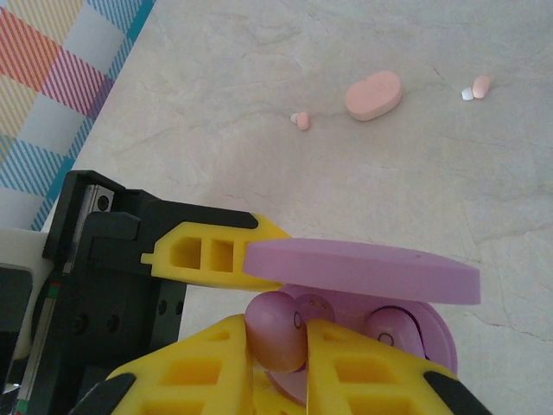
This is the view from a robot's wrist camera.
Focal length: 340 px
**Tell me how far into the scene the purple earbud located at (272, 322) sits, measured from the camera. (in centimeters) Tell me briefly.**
Around 8.2 cm.

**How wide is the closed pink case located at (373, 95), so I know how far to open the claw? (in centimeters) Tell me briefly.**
Probably around 5.8 cm.

